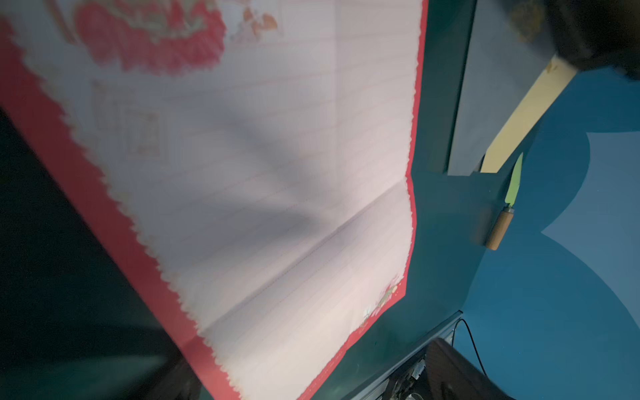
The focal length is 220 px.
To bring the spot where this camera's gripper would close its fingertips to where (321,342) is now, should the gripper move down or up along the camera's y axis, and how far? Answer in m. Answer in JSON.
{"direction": "down", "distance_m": 0.034}

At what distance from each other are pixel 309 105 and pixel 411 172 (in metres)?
0.105

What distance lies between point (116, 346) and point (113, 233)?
0.124ft

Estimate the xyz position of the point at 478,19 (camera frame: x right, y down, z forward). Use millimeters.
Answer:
(107, -120, 148)

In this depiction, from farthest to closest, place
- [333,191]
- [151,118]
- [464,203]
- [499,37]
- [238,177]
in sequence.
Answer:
[464,203] > [499,37] > [333,191] > [238,177] > [151,118]

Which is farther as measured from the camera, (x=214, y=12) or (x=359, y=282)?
(x=359, y=282)

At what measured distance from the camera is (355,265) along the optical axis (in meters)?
0.150

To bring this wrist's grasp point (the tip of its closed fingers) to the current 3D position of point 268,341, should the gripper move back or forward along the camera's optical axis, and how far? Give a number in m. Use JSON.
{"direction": "forward", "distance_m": 0.026}

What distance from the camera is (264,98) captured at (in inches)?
2.97

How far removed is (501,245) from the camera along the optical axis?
1.714ft

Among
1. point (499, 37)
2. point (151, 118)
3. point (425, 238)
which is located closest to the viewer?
point (151, 118)

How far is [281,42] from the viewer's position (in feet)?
0.239

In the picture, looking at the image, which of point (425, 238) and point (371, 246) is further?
point (425, 238)

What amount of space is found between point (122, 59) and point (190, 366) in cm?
9.1

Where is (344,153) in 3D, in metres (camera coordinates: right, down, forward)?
(0.014, -0.027, 0.108)

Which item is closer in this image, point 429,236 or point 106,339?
point 106,339

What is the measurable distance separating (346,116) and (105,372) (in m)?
0.125

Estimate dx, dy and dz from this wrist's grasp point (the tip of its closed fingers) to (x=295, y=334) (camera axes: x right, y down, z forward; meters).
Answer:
(-0.012, 0.017, 0.038)

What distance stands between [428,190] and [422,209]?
0.055ft

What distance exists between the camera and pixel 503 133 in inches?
9.29

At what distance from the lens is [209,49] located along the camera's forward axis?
0.203ft

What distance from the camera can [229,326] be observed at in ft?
0.332

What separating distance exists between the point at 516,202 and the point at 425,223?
18.02 inches

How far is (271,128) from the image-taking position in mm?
81

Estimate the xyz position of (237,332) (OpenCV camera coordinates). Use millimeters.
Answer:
(-37, 53, 105)

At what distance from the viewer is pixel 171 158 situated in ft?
0.212

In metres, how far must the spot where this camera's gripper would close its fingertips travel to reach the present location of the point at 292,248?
0.039
